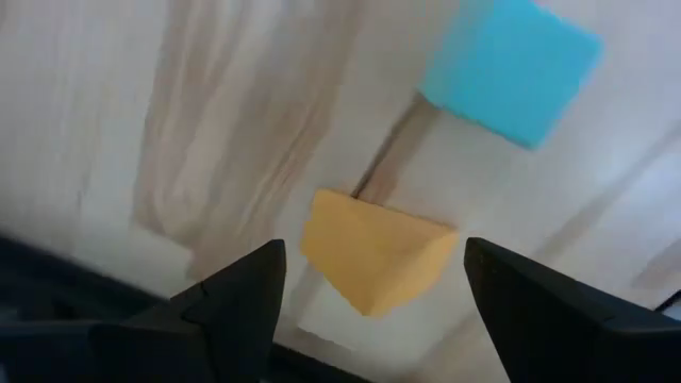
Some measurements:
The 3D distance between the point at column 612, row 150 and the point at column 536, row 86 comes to 62 millimeters.
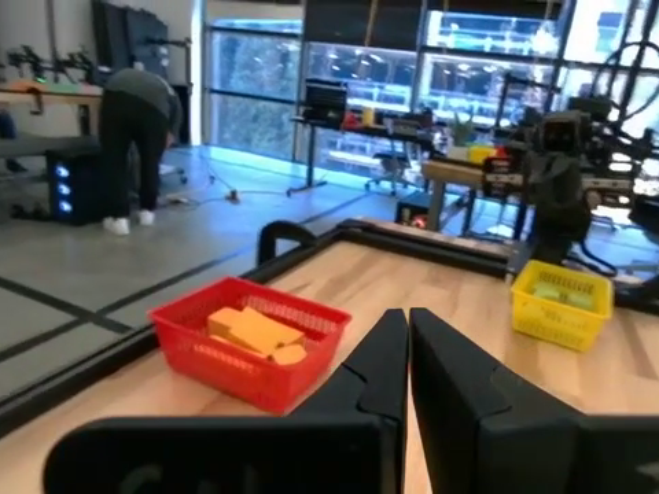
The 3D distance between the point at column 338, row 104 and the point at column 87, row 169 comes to 2158 millimeters.
